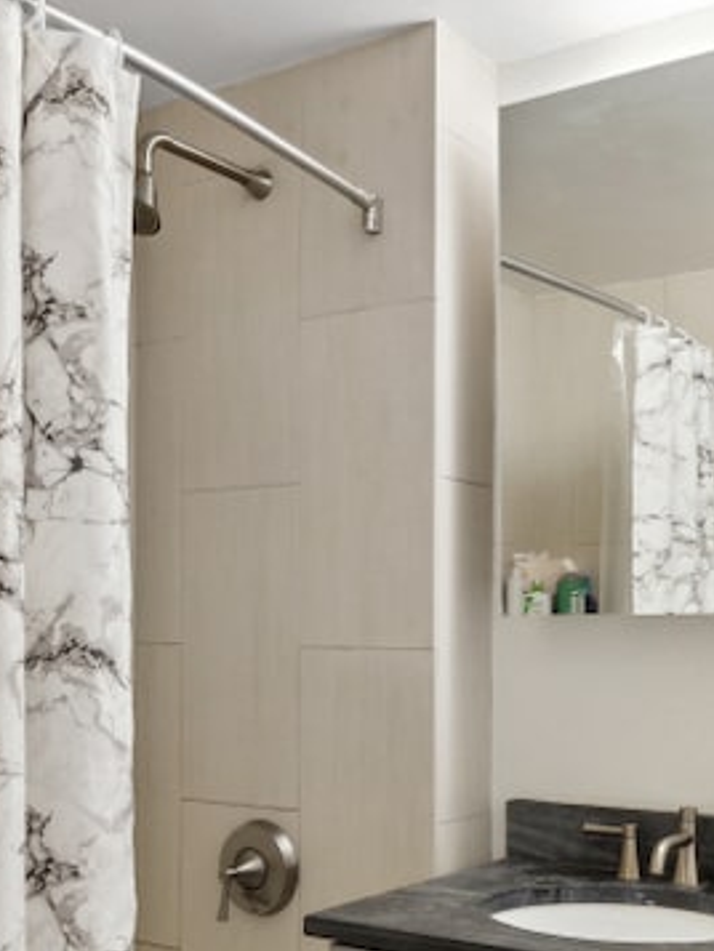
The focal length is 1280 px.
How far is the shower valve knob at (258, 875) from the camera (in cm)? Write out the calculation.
Endpoints: (258, 818), (258, 919)
Real span: about 19.5 cm
Span in pixels = 919 - 818 = 101 px
Depth = focal length * real span / span in pixels = 1280 * 19.5 / 101 = 247.1 cm
